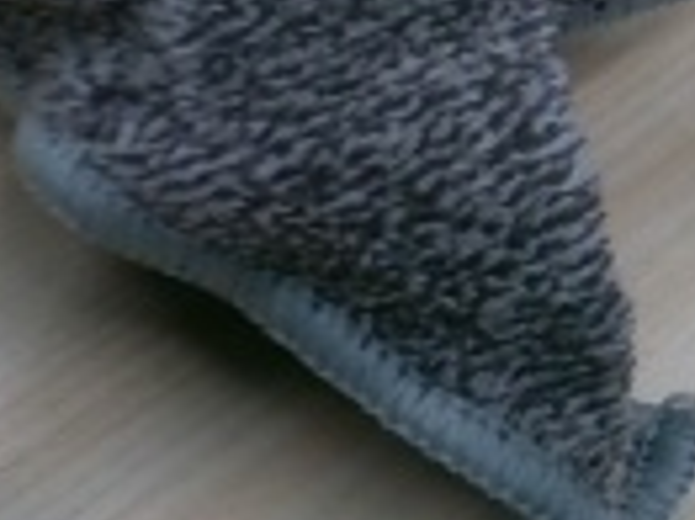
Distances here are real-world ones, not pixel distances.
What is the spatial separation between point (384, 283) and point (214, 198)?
18 mm

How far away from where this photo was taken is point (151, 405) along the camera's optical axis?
13.1 centimetres

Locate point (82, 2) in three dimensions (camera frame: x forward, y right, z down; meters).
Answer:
(0.108, -0.025, -0.025)

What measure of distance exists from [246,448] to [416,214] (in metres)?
0.039

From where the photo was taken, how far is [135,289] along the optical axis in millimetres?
137

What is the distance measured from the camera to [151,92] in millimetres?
110

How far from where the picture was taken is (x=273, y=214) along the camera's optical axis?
0.109 metres

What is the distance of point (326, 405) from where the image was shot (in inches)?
5.43

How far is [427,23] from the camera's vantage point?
108 mm

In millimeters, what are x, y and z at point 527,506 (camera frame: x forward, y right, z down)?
(119, 17, 24)

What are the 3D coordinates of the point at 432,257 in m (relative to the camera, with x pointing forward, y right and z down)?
(0.110, 0.007, 0.000)

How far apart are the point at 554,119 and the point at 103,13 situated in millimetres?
43

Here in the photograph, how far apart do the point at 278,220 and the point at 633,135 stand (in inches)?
3.17

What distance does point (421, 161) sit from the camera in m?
0.108

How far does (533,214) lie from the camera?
0.109 m

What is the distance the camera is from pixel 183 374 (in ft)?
0.440

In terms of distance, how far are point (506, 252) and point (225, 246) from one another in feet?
0.086
